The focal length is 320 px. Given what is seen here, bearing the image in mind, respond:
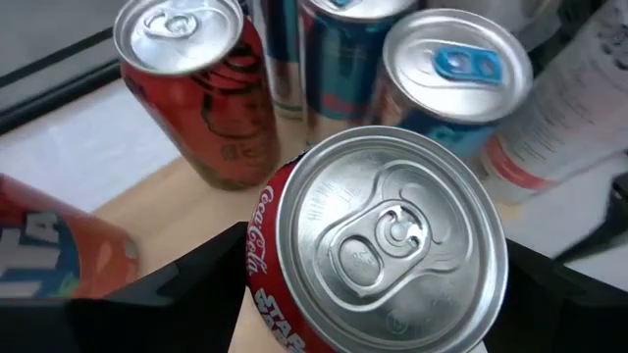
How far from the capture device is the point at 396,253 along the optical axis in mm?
73

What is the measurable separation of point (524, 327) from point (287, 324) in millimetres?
52

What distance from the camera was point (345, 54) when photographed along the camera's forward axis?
0.14 meters

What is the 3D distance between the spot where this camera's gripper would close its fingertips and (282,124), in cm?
16.3

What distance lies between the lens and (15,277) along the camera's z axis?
0.12 metres

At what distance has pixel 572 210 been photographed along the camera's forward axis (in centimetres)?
38.8

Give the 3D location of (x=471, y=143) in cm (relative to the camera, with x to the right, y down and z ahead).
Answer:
(5.9, -1.4, 12.0)

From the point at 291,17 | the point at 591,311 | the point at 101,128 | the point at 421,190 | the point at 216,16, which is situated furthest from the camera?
the point at 101,128

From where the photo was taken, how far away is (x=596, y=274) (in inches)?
13.97

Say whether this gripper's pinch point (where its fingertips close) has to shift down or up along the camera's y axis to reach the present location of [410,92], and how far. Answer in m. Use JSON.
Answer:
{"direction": "up", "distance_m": 0.050}

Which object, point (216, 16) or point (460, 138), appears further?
point (216, 16)

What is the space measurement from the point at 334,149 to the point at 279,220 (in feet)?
0.07

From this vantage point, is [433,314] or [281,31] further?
[281,31]

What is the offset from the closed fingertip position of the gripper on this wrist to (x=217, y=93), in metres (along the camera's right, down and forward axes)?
(-0.052, -0.056, 0.025)

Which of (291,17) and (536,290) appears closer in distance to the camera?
(536,290)

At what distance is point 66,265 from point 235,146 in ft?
0.31

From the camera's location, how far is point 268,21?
167 millimetres

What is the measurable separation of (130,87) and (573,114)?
0.20m

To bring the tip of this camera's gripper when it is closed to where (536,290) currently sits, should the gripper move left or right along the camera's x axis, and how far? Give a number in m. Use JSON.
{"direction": "right", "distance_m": 0.035}

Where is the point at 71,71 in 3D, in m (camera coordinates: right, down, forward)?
(-0.345, -0.153, 0.441)

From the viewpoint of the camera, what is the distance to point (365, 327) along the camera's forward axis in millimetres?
68

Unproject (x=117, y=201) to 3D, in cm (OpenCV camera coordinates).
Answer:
(-14.5, 1.6, 22.8)

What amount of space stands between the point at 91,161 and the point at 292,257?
17.16 inches

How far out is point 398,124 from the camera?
4.79 inches

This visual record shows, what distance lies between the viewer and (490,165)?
0.21 m

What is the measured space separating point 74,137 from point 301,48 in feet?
1.33

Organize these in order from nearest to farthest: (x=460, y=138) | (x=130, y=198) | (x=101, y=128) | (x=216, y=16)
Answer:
1. (x=460, y=138)
2. (x=216, y=16)
3. (x=130, y=198)
4. (x=101, y=128)
